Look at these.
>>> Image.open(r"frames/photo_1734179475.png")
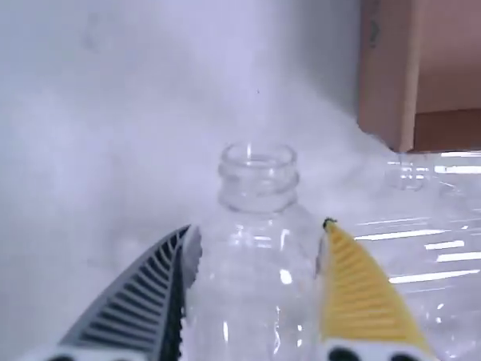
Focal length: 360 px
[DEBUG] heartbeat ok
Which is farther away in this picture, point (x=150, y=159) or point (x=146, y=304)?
point (x=150, y=159)

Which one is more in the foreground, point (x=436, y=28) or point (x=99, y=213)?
point (x=436, y=28)

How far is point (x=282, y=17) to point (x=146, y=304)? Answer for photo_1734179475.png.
0.138 m

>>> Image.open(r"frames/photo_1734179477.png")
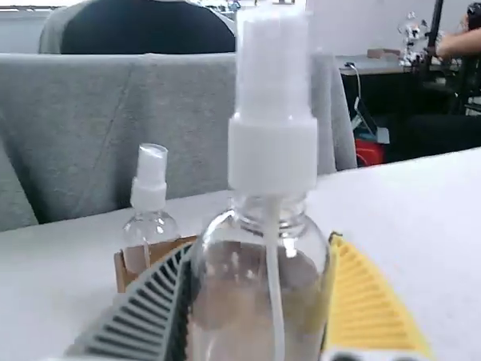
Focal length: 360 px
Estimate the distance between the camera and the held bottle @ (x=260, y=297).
0.098 m

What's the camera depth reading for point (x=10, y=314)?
0.305 m

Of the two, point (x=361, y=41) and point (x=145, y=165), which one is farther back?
point (x=361, y=41)

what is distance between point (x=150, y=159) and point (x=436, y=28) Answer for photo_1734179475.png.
0.153 m

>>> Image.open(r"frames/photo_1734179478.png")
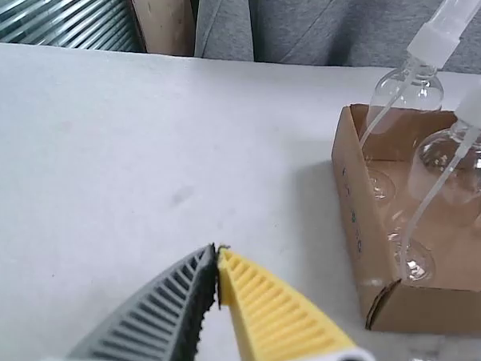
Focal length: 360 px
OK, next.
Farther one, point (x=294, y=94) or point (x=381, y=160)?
point (x=294, y=94)

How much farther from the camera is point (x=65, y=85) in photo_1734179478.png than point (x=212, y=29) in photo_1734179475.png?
0.304 m

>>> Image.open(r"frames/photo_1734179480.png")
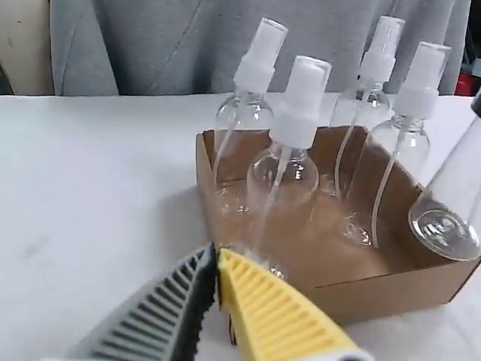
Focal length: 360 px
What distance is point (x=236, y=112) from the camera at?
0.287 m

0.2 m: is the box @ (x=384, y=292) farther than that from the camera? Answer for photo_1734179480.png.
yes

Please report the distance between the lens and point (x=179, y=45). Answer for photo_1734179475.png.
0.171 m

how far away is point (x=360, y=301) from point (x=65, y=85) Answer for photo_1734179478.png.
0.433 m

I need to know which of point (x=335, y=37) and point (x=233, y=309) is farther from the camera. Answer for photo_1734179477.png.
point (x=335, y=37)

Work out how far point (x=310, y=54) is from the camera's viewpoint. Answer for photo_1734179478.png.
0.568 m

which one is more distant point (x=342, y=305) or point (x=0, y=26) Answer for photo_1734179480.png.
point (x=0, y=26)

